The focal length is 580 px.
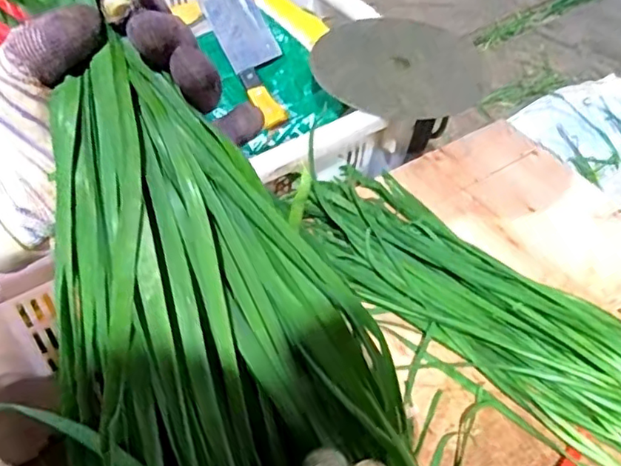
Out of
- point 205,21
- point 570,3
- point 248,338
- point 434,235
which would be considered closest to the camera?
point 248,338

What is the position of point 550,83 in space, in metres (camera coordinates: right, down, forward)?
(0.508, -0.316, 1.208)

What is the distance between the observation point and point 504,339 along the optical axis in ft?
1.68

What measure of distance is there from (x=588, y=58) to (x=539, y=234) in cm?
83.8

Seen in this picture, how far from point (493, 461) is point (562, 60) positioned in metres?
1.06

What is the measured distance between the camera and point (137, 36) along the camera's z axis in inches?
9.71

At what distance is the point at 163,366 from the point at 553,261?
0.48 m

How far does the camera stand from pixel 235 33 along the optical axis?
0.76m

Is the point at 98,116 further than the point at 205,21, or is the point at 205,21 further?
the point at 205,21

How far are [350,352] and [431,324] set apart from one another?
0.769 feet

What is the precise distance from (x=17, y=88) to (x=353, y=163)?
44.2 centimetres

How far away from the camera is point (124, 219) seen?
241mm

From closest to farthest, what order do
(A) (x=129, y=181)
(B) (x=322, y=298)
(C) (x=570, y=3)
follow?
(A) (x=129, y=181) < (B) (x=322, y=298) < (C) (x=570, y=3)

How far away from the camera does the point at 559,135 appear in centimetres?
109.5

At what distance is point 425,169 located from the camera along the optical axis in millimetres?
696

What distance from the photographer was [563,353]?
494 mm

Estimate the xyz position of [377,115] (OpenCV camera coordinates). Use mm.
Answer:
(70, -123, 608)

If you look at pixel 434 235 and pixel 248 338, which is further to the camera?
pixel 434 235

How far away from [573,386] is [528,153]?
0.34 metres

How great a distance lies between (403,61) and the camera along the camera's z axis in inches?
26.46

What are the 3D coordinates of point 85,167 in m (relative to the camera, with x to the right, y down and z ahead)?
(-0.099, -0.029, 0.259)

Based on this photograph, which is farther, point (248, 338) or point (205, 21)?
point (205, 21)

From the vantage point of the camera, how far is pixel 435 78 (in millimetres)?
654
